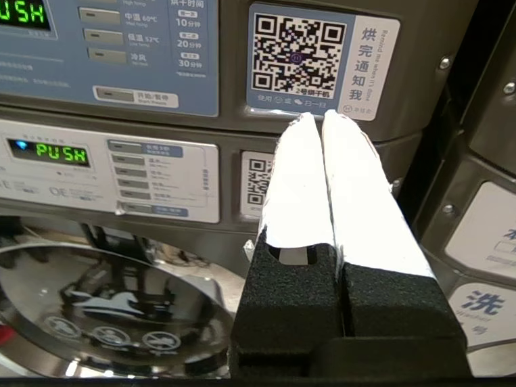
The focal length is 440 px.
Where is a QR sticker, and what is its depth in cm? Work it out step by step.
Position in the image: (298, 42)
Opposite edges: (253, 50), (340, 61)
Size in the image = √((340 − 253)² + (61 − 50)²) = 88 px
Actual size ≈ 6.2 cm
Distance = focal length × actual size / size in the image = 440 × 6.2 / 88 = 31.0 cm
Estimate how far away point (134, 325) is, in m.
0.630
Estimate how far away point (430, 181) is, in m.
0.424
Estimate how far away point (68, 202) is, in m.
0.427
